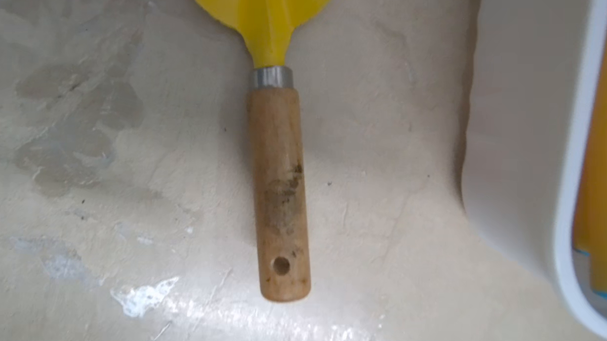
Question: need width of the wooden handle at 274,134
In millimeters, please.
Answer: 20 mm

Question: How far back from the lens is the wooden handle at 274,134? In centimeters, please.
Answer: 12.7 cm

